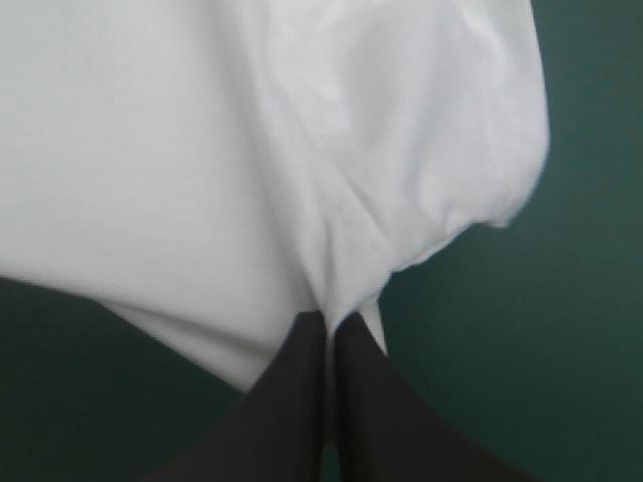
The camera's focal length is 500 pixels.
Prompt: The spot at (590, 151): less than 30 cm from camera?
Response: yes

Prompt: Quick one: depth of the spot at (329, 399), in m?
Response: roughly 0.112 m

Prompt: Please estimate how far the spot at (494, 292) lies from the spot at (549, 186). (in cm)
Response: roughly 4.9 cm

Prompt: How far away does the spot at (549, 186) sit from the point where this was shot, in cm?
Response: roughly 20.1 cm

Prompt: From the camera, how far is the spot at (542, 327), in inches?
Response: roughly 8.2 in

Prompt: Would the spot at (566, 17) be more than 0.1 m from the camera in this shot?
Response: yes

